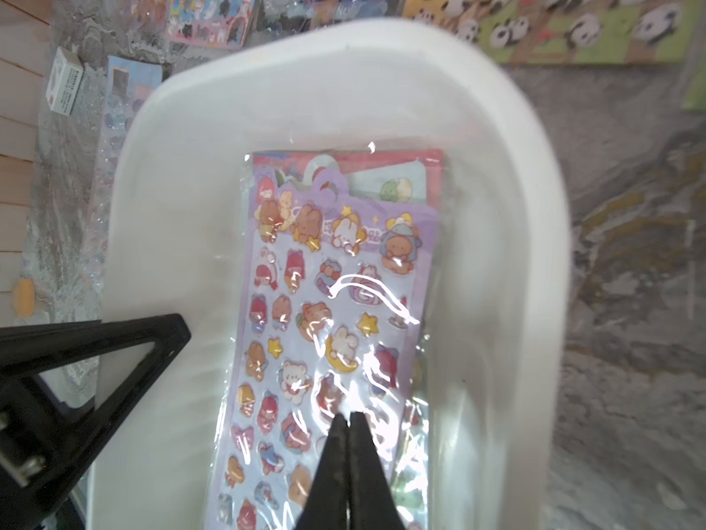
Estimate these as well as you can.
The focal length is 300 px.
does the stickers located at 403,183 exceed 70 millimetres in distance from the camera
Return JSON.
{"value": true}
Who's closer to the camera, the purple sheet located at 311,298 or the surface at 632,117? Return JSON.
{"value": "surface at 632,117"}
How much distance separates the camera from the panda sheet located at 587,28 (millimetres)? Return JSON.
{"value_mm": 99}
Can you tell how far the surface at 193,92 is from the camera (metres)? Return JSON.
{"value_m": 0.110}
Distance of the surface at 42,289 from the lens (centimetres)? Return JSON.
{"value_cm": 36.9}
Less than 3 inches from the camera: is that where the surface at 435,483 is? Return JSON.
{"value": false}
